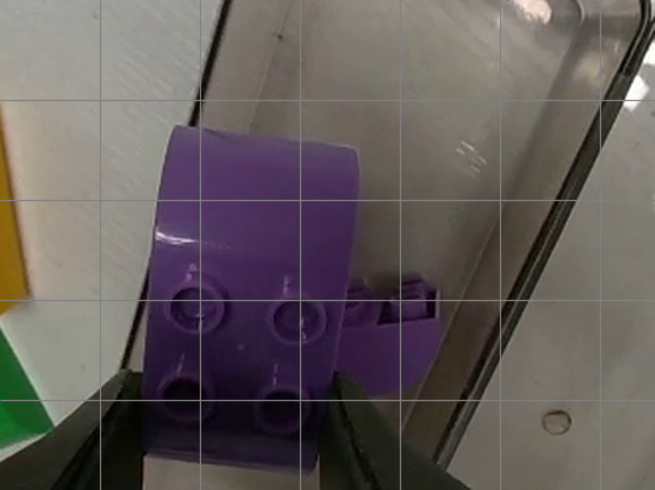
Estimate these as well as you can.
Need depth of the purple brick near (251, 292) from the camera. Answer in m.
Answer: approximately 0.135m
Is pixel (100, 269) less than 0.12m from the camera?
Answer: no
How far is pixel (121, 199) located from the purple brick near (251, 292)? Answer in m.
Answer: approximately 0.114m
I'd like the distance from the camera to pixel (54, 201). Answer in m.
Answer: approximately 0.238m
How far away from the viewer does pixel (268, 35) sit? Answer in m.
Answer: approximately 0.217m
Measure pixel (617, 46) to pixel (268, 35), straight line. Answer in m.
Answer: approximately 0.091m
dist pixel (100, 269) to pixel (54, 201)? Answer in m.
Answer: approximately 0.025m
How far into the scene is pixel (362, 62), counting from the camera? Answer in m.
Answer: approximately 0.216m
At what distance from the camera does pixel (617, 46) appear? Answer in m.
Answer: approximately 0.207m
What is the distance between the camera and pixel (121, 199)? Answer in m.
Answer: approximately 0.235m
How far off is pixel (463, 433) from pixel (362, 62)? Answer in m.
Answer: approximately 0.115m
